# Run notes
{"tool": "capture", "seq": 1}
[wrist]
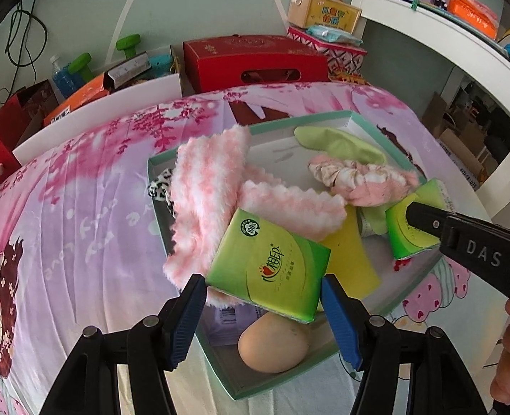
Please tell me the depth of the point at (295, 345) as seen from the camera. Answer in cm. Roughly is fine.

about 12 cm

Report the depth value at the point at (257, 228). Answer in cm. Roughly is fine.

about 12 cm

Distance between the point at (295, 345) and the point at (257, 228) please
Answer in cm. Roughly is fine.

about 8 cm

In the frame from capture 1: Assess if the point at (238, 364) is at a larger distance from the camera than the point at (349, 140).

no

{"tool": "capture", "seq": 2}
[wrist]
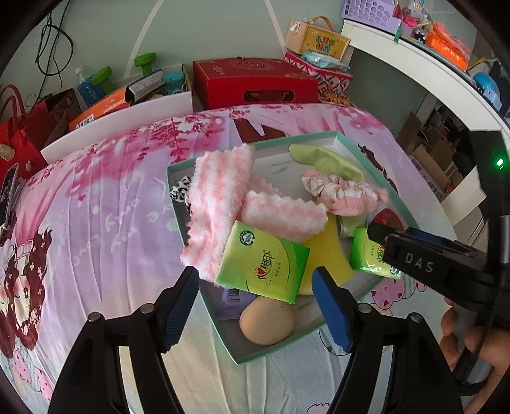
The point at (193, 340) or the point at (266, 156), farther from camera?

the point at (266, 156)

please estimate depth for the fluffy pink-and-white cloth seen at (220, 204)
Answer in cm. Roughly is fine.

about 16 cm

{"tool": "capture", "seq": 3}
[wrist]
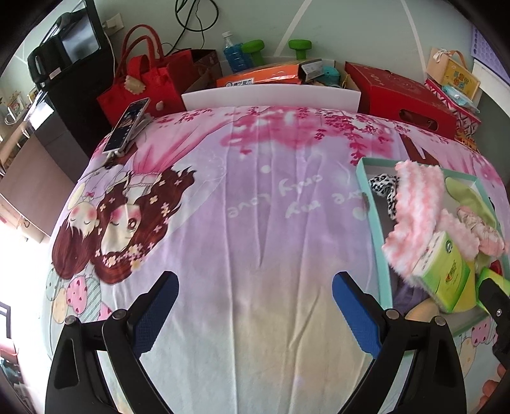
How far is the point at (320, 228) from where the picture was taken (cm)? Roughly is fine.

about 20 cm

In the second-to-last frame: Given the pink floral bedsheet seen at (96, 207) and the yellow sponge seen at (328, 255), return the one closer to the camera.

the yellow sponge

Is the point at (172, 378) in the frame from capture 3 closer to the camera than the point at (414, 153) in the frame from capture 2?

yes

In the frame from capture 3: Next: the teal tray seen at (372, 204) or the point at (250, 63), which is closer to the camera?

the teal tray seen at (372, 204)

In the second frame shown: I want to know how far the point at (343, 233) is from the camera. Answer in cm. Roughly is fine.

about 21 cm

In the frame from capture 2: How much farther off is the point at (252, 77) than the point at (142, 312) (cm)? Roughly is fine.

about 33 cm

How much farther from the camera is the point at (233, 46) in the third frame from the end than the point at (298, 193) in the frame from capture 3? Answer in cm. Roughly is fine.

19 cm

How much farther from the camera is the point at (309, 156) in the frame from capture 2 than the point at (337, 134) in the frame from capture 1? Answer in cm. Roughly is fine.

4 cm

